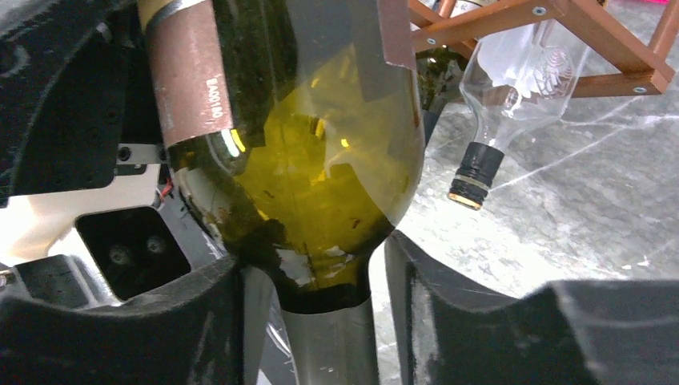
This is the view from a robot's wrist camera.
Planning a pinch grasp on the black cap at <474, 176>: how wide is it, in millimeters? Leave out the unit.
27
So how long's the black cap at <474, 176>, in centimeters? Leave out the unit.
4.9
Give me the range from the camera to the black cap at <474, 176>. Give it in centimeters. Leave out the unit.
26.8
